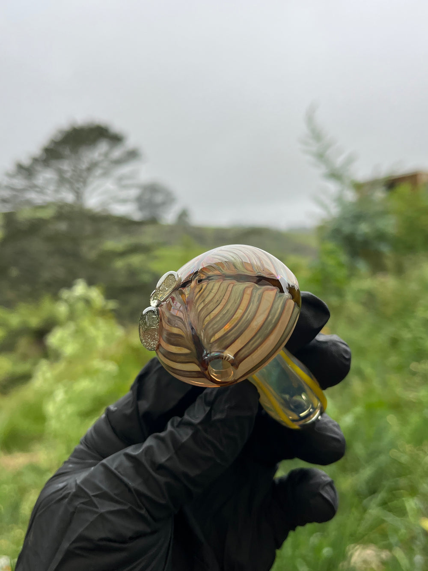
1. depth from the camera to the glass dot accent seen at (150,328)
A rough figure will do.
around 17 cm
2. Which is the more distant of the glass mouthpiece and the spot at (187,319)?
the glass mouthpiece
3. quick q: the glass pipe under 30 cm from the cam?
yes
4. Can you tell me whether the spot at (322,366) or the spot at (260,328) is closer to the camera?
the spot at (260,328)
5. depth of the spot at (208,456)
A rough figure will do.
around 19 cm
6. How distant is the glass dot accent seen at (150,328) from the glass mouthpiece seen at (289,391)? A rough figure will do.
around 6 cm
